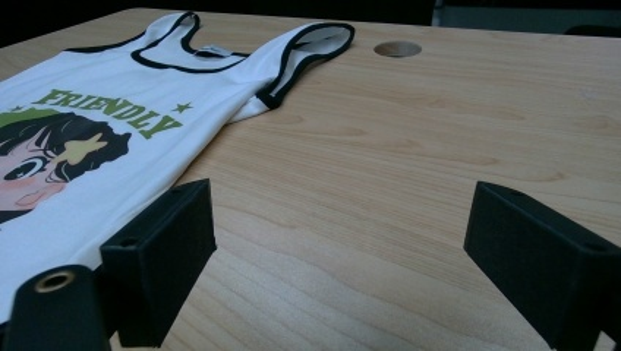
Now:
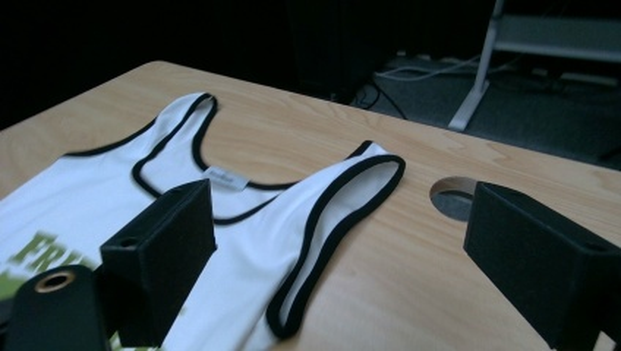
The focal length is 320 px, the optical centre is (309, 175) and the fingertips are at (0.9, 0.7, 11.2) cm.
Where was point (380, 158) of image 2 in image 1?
[335, 23]
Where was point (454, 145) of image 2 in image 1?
[391, 29]
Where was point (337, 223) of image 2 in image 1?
[304, 57]
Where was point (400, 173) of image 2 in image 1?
[351, 38]
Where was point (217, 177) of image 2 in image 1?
[207, 49]
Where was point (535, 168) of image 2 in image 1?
[449, 34]
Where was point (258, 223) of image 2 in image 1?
[244, 65]
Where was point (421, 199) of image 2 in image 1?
[367, 52]
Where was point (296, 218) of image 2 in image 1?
[273, 57]
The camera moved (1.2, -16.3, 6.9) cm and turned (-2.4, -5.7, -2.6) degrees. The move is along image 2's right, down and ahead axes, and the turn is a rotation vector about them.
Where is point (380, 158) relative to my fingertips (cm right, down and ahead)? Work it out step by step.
In image 1: (335, 23)
Lens distortion: small
With the camera's turn undone = (335, 23) rotated by (2.4, 5.7, 2.6) degrees = (376, 6)
Parallax in y = 6 - 158 = -152 px
Pixels from centre = 6 - 175 = -169 px
Depth = (focal length · move down - pixels from centre · move ahead) / parallax = (320 · (-16.3) - (-169) · 6.9) / (-152) = (-5216 - (-1166.1)) / (-152) = -4049.9 / (-152) = 26.6 cm
Right of the camera = (x - centre x) · depth / focal length = (380 - 309) · 26.6 / 320 = 5.9 cm
Down from the camera = (y - centre y) · depth / focal length = (158 - 175) · 26.6 / 320 = -1.4 cm
Offset = (right, down, depth) - fingertips = (5.9, -1.4, 26.6) - (0.9, 0.7, 11.2) = (5.0, -2.1, 15.4) cm
Would the fingertips close on that exact spot? no
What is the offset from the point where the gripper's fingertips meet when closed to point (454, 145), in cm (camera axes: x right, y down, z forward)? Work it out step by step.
In image 1: (391, 29)
Lens distortion: small
With the camera's turn undone = (391, 29) rotated by (2.4, 5.7, 2.6) degrees = (435, 12)
Parallax in y = 12 - 145 = -133 px
Pixels from centre = 12 - 175 = -163 px
Depth = (focal length · move down - pixels from centre · move ahead) / parallax = (320 · (-16.3) - (-163) · 6.9) / (-133) = (-5216 - (-1124.7)) / (-133) = -4091.3 / (-133) = 30.8 cm
Right of the camera = (x - centre x) · depth / focal length = (454 - 309) · 30.8 / 320 = 14.0 cm
Down from the camera = (y - centre y) · depth / focal length = (145 - 175) · 30.8 / 320 = -2.9 cm
Offset = (right, down, depth) - fingertips = (14.0, -2.9, 30.8) - (0.9, 0.7, 11.2) = (13.1, -3.6, 19.6) cm
Would the fingertips close on that exact spot? no
